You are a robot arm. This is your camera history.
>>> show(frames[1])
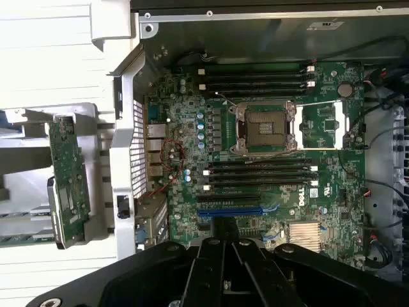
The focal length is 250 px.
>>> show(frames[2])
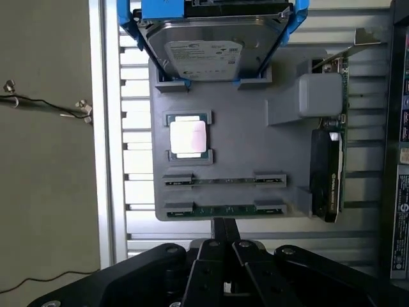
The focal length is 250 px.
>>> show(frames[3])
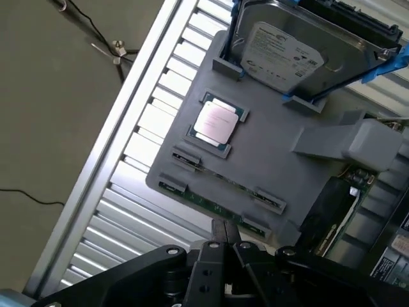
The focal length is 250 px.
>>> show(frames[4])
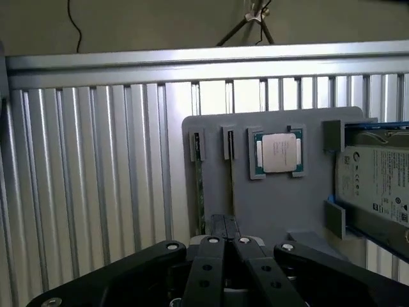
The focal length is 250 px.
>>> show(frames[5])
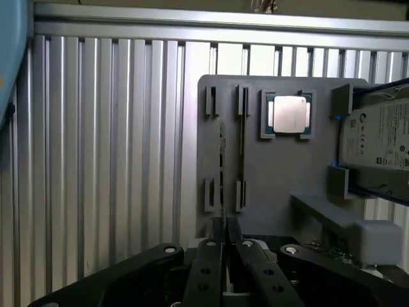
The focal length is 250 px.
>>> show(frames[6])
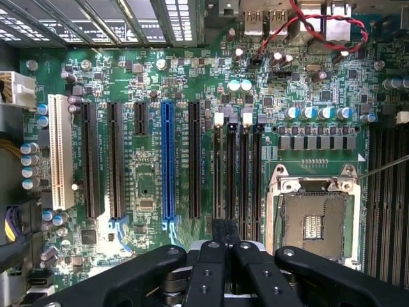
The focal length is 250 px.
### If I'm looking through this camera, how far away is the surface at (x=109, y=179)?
19.8 cm

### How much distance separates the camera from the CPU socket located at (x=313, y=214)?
20.3 cm

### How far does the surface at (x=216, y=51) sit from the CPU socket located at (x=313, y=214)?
15.2 cm

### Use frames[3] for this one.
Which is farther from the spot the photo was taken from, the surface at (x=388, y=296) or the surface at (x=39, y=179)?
The surface at (x=39, y=179)

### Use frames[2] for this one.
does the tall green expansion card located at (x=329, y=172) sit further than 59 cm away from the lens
No

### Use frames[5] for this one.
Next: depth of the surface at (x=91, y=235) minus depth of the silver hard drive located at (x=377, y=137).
7.5 cm

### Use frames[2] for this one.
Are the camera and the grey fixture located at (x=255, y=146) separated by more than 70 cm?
No

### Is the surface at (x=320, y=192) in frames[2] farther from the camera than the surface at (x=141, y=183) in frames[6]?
Yes

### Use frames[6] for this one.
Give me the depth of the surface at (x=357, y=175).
20.3 cm

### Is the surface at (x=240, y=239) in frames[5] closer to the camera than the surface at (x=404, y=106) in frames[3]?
Yes

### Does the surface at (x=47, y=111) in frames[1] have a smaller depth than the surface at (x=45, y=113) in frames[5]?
No

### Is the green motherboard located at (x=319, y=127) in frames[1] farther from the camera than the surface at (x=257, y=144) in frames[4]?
Yes

